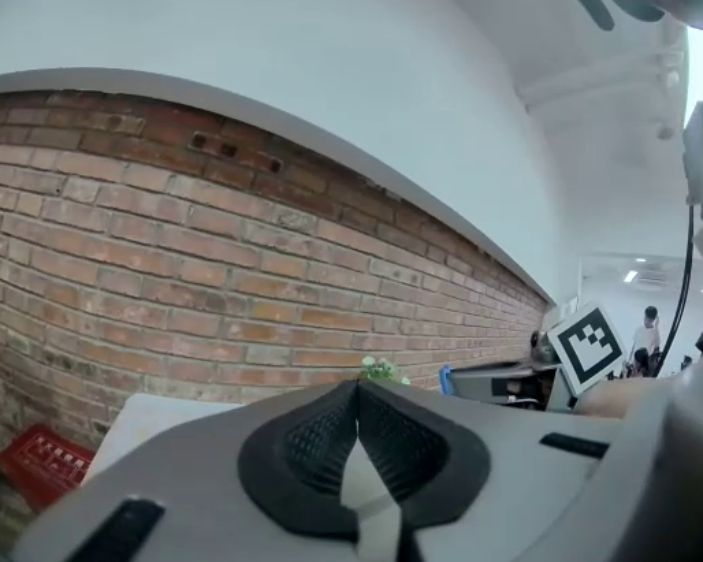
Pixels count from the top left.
Let me know the depth of the surface at column 476, row 201. Measure in mm.
Close to 672mm.
The surface at column 490, row 339 and the surface at column 434, row 239: which of them is farther from the lens?
Farther: the surface at column 490, row 339
Along the viewing direction, how far away is the surface at column 498, row 197 in mm?
Close to 771mm.
